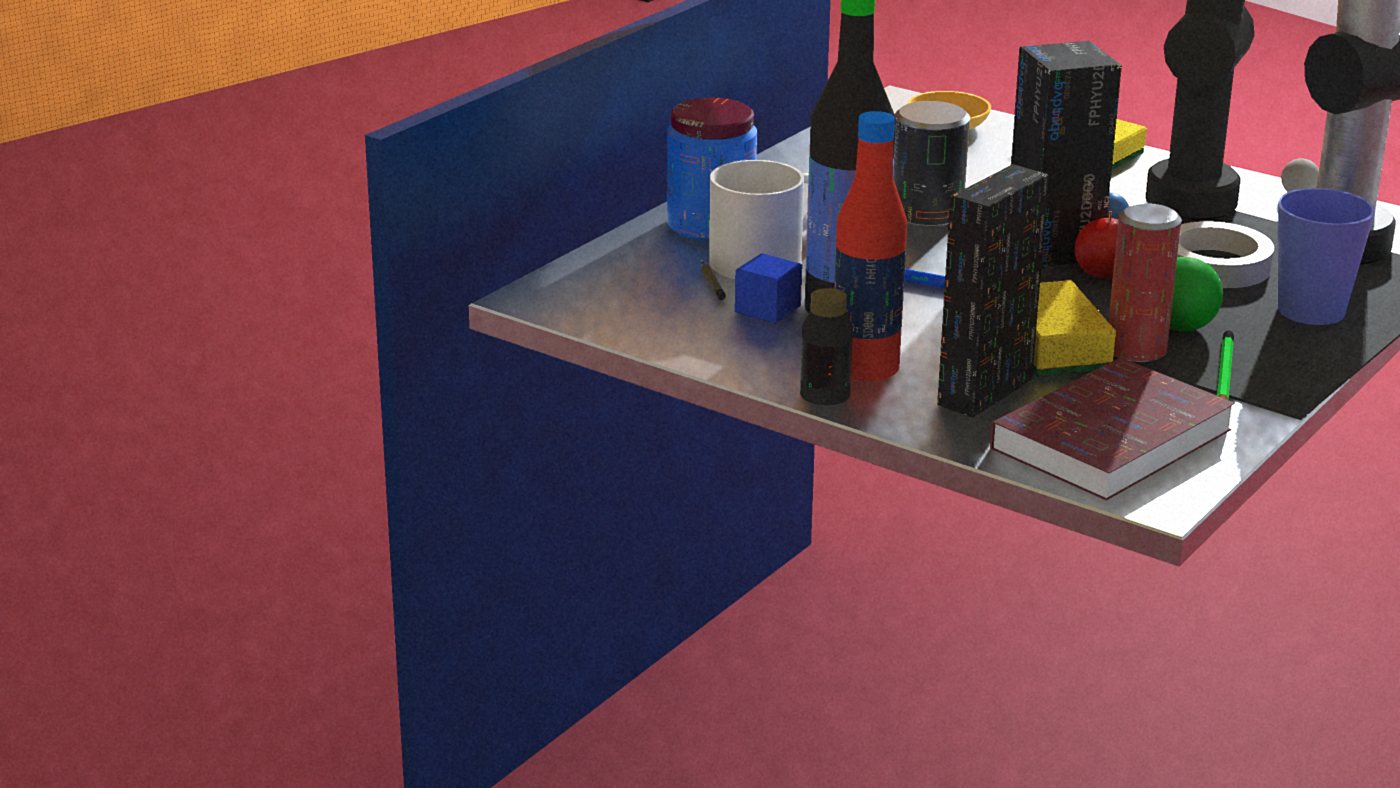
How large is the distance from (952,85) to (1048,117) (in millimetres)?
2507

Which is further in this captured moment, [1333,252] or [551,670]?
[551,670]

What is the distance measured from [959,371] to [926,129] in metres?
0.400

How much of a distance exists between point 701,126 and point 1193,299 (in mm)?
498

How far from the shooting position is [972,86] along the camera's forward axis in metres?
4.640

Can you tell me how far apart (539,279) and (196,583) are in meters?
0.956

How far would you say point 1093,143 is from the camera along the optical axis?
2.195 metres

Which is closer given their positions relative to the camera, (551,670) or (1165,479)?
(1165,479)

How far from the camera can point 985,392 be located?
197.1cm

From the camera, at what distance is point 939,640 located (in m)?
2.857

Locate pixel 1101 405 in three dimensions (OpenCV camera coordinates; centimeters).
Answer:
(33.3, 1.0, 193.6)

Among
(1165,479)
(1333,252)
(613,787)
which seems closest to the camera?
(1165,479)

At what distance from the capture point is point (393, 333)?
87.66 inches

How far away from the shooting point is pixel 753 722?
2.700m

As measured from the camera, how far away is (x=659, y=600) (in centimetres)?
277.5

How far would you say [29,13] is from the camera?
426.4 cm

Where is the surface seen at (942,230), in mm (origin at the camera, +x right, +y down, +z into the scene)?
(241, -163, 2325)
